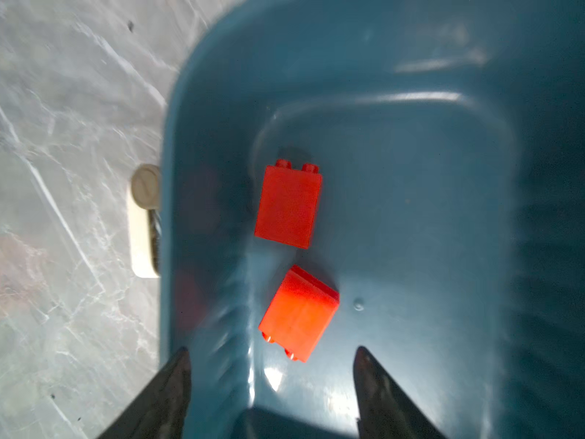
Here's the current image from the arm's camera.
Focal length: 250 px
i need the depth for the spot at pixel (336,239)
Use meters. -> 0.145
Is the spot at pixel (463,235) more than 0.09 meters from where the picture was taken? (yes/no) -> yes
Please give distance of the spot at pixel (237,421) from the spot at pixel (336,239). Use meters. -> 0.123
Please report the distance between the lens and the spot at pixel (460,315). Use meters. -> 0.132
distance camera the spot at pixel (538,168)
Use meters. -> 0.110
